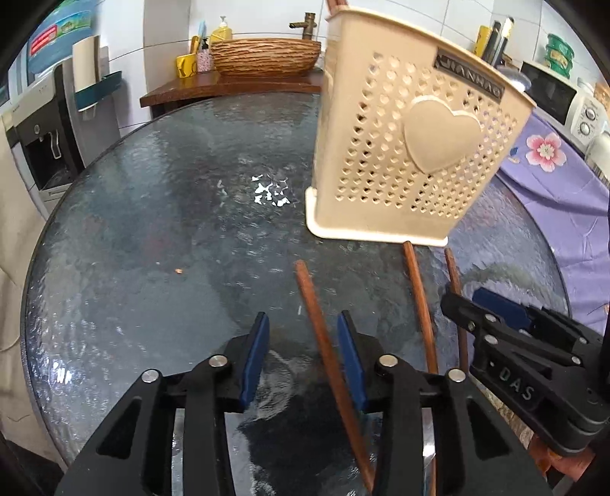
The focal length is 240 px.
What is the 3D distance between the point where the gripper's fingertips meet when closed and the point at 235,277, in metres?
0.054

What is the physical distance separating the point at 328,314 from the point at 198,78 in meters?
0.911

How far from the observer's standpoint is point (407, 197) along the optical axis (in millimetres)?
147

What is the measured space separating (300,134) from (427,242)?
22.8cm

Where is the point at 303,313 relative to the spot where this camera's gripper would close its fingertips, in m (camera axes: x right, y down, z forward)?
(-0.001, 0.000, 0.011)

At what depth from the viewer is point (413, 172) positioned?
0.433ft

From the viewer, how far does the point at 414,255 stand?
0.181 m

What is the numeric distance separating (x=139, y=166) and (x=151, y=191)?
75mm

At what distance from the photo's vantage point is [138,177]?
8.32 inches

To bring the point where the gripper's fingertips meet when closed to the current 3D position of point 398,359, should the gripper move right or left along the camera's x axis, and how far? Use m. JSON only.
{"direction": "right", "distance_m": 0.034}

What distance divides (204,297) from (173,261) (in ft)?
0.134

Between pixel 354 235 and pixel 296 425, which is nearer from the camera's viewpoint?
pixel 296 425

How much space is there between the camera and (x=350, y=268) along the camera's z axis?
0.166m

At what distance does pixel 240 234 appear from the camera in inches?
6.88

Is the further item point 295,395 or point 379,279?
point 379,279

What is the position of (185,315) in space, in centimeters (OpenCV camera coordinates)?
(-7.4, 3.7, 13.0)

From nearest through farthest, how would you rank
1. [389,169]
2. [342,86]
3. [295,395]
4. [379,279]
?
[342,86] < [295,395] < [389,169] < [379,279]

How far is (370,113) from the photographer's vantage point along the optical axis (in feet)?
0.329

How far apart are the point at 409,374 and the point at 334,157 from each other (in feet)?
0.376

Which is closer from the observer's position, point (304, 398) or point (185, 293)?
point (304, 398)

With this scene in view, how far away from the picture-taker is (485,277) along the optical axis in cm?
17.8

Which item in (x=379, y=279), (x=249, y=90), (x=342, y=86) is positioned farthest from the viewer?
(x=249, y=90)

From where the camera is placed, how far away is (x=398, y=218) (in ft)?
0.541

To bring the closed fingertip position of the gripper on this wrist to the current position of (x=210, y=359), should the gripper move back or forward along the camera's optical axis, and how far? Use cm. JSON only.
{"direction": "back", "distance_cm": 5.4}

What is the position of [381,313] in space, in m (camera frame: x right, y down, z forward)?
(0.051, 0.038, 0.147)

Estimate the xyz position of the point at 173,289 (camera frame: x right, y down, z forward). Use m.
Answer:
(-0.088, 0.022, 0.139)

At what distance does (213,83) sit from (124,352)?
0.739 metres
